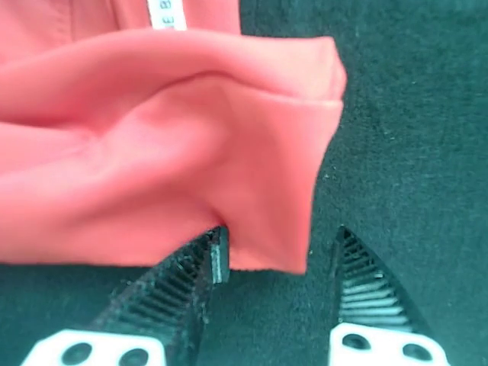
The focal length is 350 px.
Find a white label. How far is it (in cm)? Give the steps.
Position in the image: (168, 14)
Edge pixels: (149, 15), (184, 15)
Size in pixels = 184 − 149 = 35 px
True size ≈ 1.1 cm
Distance from the camera = focal length × true size ÷ size in pixels = 350 × 1.1 ÷ 35 = 11.0 cm
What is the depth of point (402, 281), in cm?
15.5
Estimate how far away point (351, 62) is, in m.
0.126
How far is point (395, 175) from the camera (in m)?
0.139
